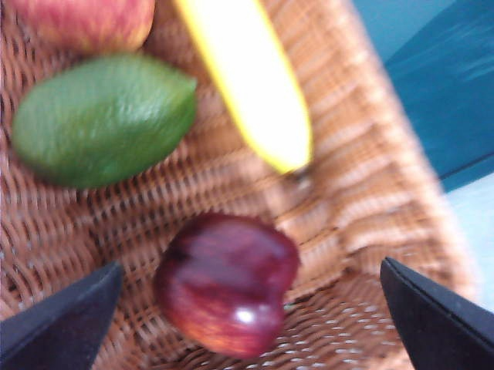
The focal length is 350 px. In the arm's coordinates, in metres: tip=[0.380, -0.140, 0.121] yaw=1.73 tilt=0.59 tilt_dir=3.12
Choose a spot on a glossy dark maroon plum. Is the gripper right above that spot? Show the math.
Glossy dark maroon plum: at (227, 270)
Where the gripper would land: (248, 269)
Error right in the image: about -0.009 m
Error up in the image: about -0.001 m
Image right, in the arm's axes = (cos(yaw), sin(yaw)) = (cos(1.73), sin(1.73)) = (-0.159, 0.987)
Image up, in the arm's axes = (-sin(yaw), cos(yaw)) = (-0.987, -0.159)
Move = error right * image right + error up * image up = -0.009 * (-0.159, 0.987) + (-0.001) * (-0.987, -0.159) = (0.002, -0.009) m
Goal = tip + move = (0.380, -0.140) + (0.002, -0.009) = (0.382, -0.149) m
Length of the move = sqrt(0.002^2 + (-0.009)^2) = 0.009 m
Lined up (within 0.02 m)? 0.009 < 0.02, so yes
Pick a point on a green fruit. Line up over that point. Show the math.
Green fruit: at (106, 119)
Where the gripper would land: (248, 269)
Error right in the image: about -0.062 m
Error up in the image: about 0.064 m
Image right, in the arm's axes = (cos(yaw), sin(yaw)) = (cos(1.73), sin(1.73)) = (-0.159, 0.987)
Image up, in the arm's axes = (-sin(yaw), cos(yaw)) = (-0.987, -0.159)
Move = error right * image right + error up * image up = -0.062 * (-0.159, 0.987) + 0.064 * (-0.987, -0.159) = (-0.053, -0.071) m
Goal = tip + move = (0.380, -0.140) + (-0.053, -0.071) = (0.327, -0.211) m
Length of the move = sqrt((-0.053)^2 + (-0.071)^2) = 0.089 m
Lined up before moving (within 0.02 m)? 0.089 >= 0.02, so no
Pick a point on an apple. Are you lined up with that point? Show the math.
Apple: at (82, 26)
Where the gripper would land: (248, 269)
Error right in the image: about -0.073 m
Error up in the image: about 0.105 m
Image right, in the arm's axes = (cos(yaw), sin(yaw)) = (cos(1.73), sin(1.73)) = (-0.159, 0.987)
Image up, in the arm's axes = (-sin(yaw), cos(yaw)) = (-0.987, -0.159)
Move = error right * image right + error up * image up = -0.073 * (-0.159, 0.987) + 0.105 * (-0.987, -0.159) = (-0.092, -0.089) m
Goal = tip + move = (0.380, -0.140) + (-0.092, -0.089) = (0.288, -0.229) m
Length of the move = sqrt((-0.092)^2 + (-0.089)^2) = 0.128 m
Lined up (within 0.02 m)? 0.128 >= 0.02, so no
